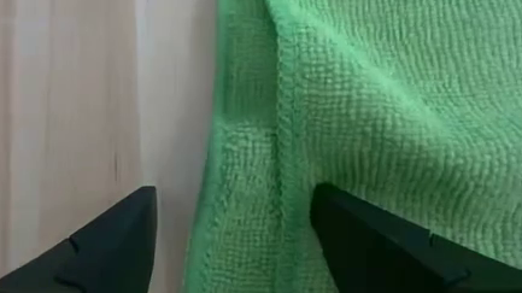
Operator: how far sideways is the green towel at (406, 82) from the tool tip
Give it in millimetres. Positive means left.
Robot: -40
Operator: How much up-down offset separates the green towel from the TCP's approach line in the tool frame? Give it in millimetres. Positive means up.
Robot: 34
